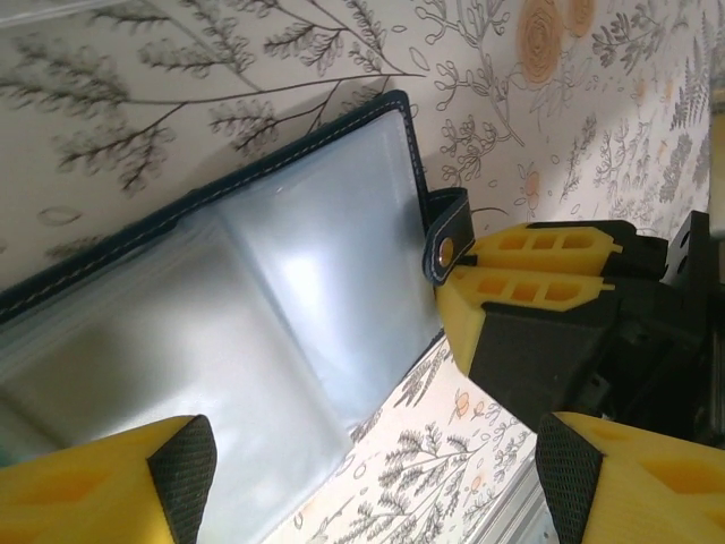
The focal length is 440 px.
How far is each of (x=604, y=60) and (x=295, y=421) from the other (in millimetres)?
250

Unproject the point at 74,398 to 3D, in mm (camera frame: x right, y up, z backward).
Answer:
(-63, -27, -93)

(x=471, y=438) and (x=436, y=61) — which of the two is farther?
(x=471, y=438)

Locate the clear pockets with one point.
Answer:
[284, 295]

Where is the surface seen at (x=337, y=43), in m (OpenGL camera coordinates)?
(-0.009, 0.067, -0.128)

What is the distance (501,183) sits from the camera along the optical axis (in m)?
0.203

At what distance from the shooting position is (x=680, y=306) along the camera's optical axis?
4.82 inches

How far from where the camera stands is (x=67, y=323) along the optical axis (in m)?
0.090

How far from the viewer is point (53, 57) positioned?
8.6 centimetres

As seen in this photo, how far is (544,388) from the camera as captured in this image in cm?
14.5

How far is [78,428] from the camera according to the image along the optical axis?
9.5cm

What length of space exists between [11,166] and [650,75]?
1.152ft

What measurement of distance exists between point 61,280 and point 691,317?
0.156 m

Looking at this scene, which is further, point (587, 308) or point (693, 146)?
point (693, 146)

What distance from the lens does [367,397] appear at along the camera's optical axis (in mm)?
157

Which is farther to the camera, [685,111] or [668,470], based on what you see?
[685,111]

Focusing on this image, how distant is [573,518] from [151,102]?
0.122 m

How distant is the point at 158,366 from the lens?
0.103 metres
